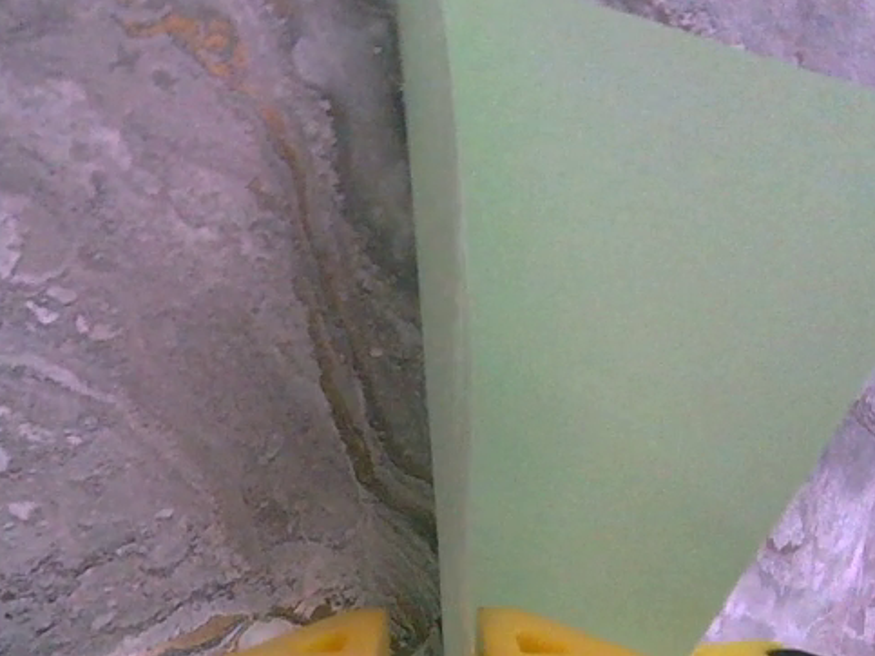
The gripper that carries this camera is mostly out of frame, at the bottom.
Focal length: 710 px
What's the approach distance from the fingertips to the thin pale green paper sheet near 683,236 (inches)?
2.4 inches

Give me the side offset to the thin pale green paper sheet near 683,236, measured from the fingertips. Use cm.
right: 4.6 centimeters

